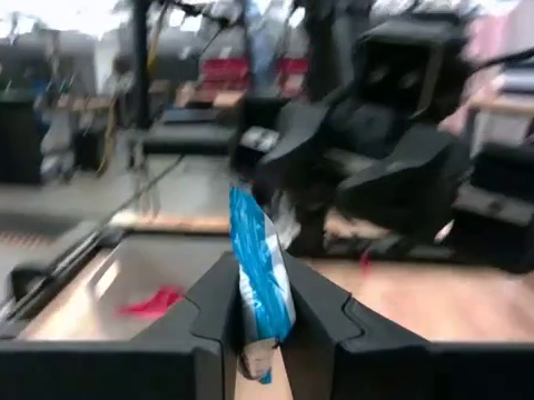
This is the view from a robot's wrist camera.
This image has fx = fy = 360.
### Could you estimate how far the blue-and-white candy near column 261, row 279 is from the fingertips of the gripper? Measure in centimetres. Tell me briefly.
approx 3.2 cm

